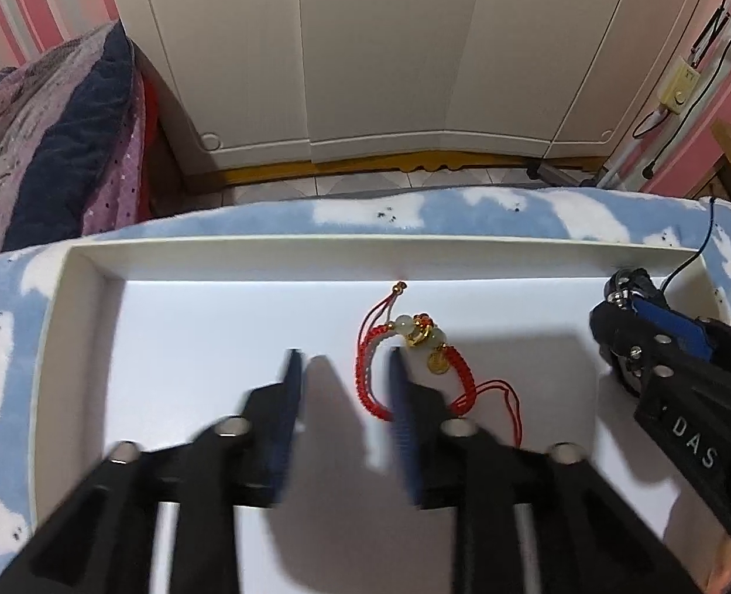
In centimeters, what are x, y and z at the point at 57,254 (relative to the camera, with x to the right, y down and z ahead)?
(-18.1, -2.2, 15.5)

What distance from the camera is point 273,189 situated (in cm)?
123.2

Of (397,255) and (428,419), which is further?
(397,255)

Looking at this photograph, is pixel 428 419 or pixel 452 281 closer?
pixel 428 419

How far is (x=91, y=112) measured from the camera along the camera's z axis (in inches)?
20.27

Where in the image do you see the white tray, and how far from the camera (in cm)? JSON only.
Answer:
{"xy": [374, 258], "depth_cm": 14.5}

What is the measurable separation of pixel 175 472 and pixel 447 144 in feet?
4.290

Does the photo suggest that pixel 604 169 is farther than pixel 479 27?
Yes

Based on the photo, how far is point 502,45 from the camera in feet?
2.691

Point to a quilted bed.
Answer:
(5, 161)

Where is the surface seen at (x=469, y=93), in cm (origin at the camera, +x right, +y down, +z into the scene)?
(34.1, -64.0, 99.0)

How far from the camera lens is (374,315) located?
0.160m

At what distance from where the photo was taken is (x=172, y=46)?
28.00 inches

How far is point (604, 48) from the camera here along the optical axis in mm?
766

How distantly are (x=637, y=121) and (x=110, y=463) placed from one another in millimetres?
1653

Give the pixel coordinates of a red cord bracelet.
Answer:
(406, 351)

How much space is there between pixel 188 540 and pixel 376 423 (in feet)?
0.337

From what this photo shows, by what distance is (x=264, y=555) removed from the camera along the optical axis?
0.118 metres

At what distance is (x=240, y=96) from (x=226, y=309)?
1021mm

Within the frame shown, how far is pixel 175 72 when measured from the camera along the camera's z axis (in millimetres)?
787
